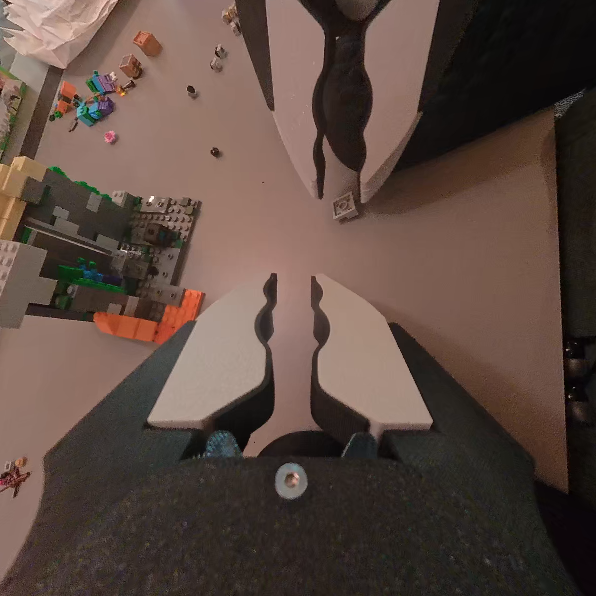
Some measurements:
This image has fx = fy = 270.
> Which is farther from the spot the photo was taken from, the point at x=39, y=136 or the point at x=533, y=498?
A: the point at x=533, y=498
B: the point at x=39, y=136
B
> Would you say the point at x=390, y=221 sits under 37 cm away from the camera?
A: Yes
B: No
A
> Is it the case that the point at x=34, y=212 is closer to the camera than the point at x=181, y=166?
A: Yes
B: No
A
> How far is the point at x=86, y=141 from where the picture was taken?
A: 33.3 cm
B: 46.6 cm
A
> what is distance between the point at x=86, y=141 and the point at x=34, y=212
A: 11.0 cm
B: 19.9 cm
C: 6.0 cm
B
> depth of the point at x=350, y=170
A: 42.5 cm
B: 9.0 cm
C: 4.1 cm
D: 19.5 cm
D
> Please estimate how far the point at x=39, y=136 lies from the point at x=350, y=170.
A: 26.1 cm
B: 8.0 cm
C: 47.0 cm
D: 14.5 cm
C
